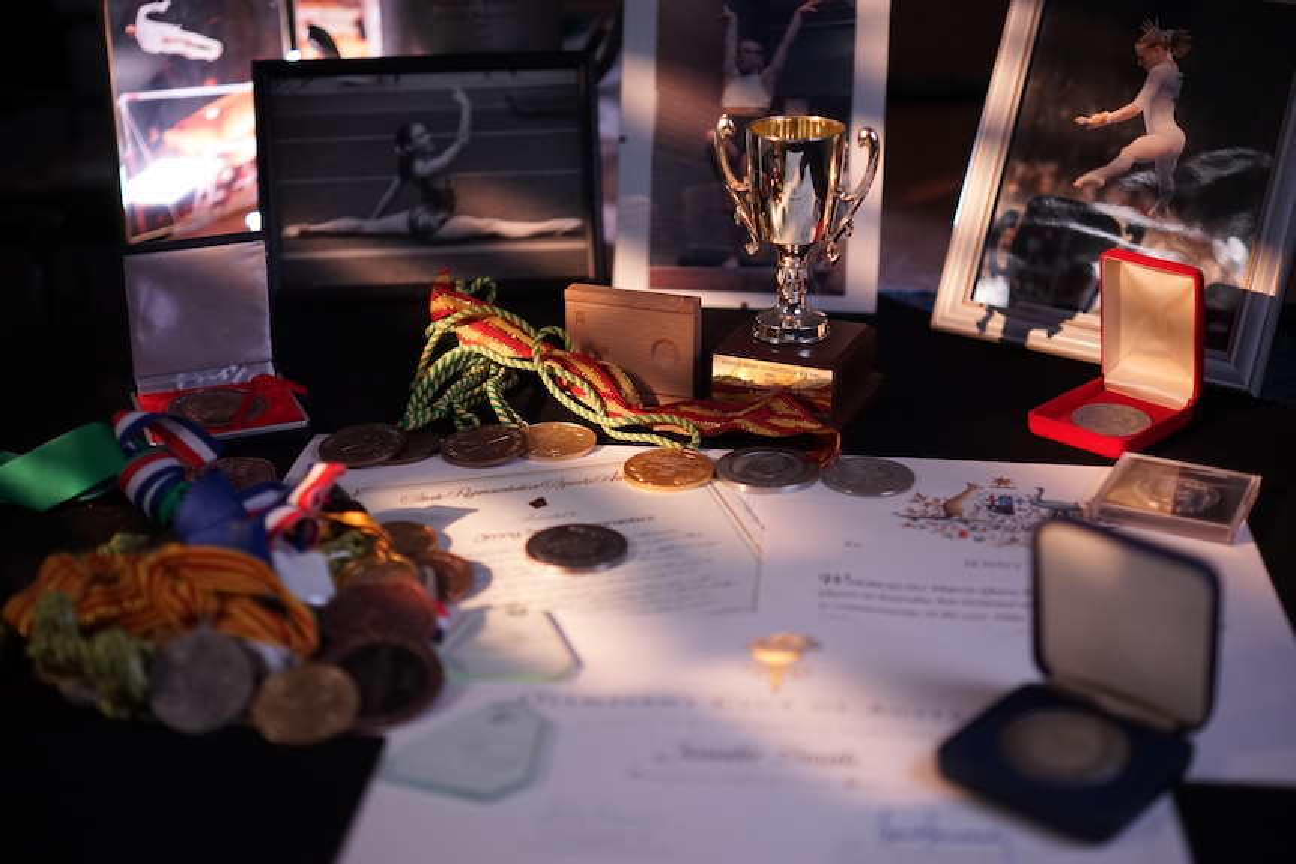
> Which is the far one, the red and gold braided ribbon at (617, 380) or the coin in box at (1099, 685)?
The red and gold braided ribbon.
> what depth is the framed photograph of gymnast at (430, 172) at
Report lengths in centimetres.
Around 142.1 centimetres.
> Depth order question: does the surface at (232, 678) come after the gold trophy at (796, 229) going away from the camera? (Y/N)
N.
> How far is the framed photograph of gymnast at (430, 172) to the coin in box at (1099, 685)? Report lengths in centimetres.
Around 64.0 centimetres.
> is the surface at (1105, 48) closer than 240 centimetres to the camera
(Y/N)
Y.
